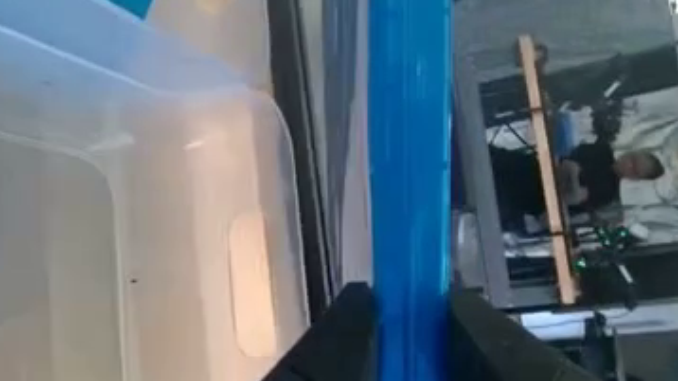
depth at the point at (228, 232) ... 33.9 centimeters
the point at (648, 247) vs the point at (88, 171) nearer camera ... The point at (88, 171)
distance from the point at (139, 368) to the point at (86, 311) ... 3.8 centimeters
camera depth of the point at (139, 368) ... 26.0 centimeters
